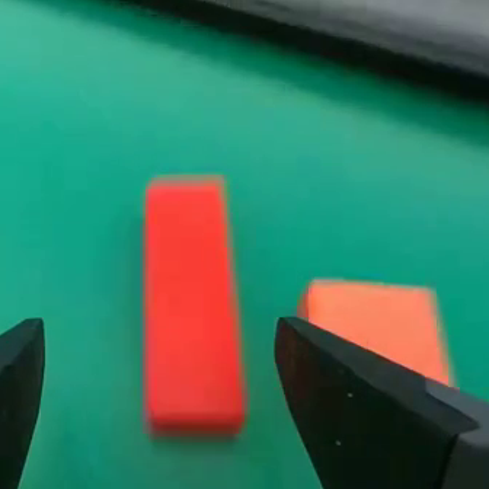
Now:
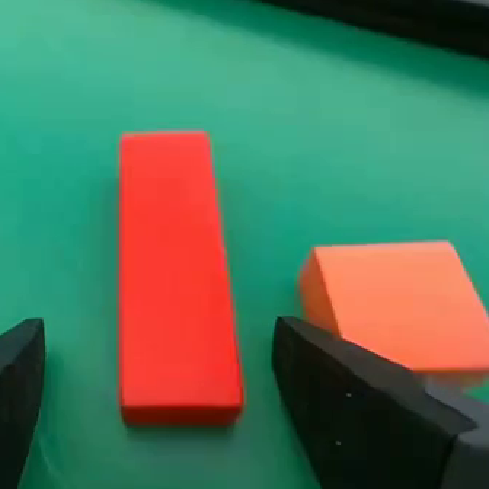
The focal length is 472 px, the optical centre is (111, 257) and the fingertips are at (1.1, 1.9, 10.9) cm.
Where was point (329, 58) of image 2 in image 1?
[338, 106]
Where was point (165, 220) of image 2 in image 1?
[184, 258]
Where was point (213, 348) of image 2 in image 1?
[223, 369]
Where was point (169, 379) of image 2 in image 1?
[187, 395]
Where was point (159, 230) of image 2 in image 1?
[179, 267]
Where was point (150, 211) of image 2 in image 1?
[171, 250]
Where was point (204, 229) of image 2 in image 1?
[217, 266]
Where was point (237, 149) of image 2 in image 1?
[249, 189]
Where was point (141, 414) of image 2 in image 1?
[163, 423]
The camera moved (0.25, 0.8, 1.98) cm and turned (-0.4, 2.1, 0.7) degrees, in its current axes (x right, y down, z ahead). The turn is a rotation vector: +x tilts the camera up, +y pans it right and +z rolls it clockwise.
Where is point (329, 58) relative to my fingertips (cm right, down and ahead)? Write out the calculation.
Same point in image 1: (338, 106)
Lens distortion: small
With the camera's turn undone = (338, 106) rotated by (0.4, -2.1, -0.7) degrees = (316, 102)
Disparity in y = 102 - 58 = 44 px
Pixels from centre = 102 - 257 = -155 px
Depth = (focal length * move down - pixels from centre * move ahead) / disparity = (472 * 0.8 - (-155) * 1.98) / 44 = (377.6 - (-306.9)) / 44 = 684.5 / 44 = 15.6 cm
Right of the camera = (x - centre x) * depth / focal length = (329 - 111) * 15.6 / 472 = 7.2 cm
Down from the camera = (y - centre y) * depth / focal length = (58 - 257) * 15.6 / 472 = -6.6 cm
From the fingertips = (right, down, depth) - fingertips = (7.2, -6.6, 15.6) - (1.1, 1.9, 10.9) = (6.1, -8.5, 4.7) cm
Between the fingers? no
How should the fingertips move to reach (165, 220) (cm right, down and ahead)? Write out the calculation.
Same point in image 1: (184, 258)
Lens distortion: small
With the camera's turn undone = (184, 258) rotated by (0.4, -2.1, -0.7) degrees = (166, 254)
Disparity in y = 254 - 220 = 34 px
Pixels from centre = 254 - 257 = -3 px
Depth = (focal length * move down - pixels from centre * move ahead) / disparity = (472 * 0.8 - (-3) * 1.98) / 34 = (377.6 - (-5.94)) / 34 = 383.54 / 34 = 11.3 cm
Right of the camera = (x - centre x) * depth / focal length = (165 - 111) * 11.3 / 472 = 1.3 cm
Down from the camera = (y - centre y) * depth / focal length = (220 - 257) * 11.3 / 472 = -0.9 cm
From the fingertips = (right, down, depth) - fingertips = (1.3, -0.9, 11.3) - (1.1, 1.9, 10.9) = (0.2, -2.8, 0.4) cm
Between the fingers? no
